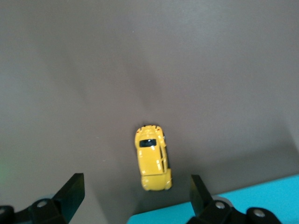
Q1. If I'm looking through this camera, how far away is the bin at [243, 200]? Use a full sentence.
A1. The z-distance from the camera to the bin at [243, 200] is 0.246 m.

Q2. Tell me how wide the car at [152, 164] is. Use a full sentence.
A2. The car at [152, 164] is approximately 0.044 m in width.

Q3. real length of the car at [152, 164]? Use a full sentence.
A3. Physically, the car at [152, 164] is about 0.102 m in length.

